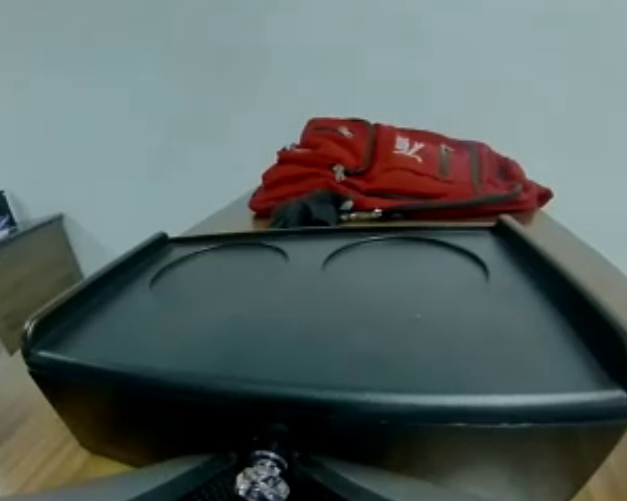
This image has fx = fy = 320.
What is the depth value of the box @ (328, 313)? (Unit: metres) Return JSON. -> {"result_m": 0.127}
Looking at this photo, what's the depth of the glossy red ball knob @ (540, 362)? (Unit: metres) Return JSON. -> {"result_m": null}
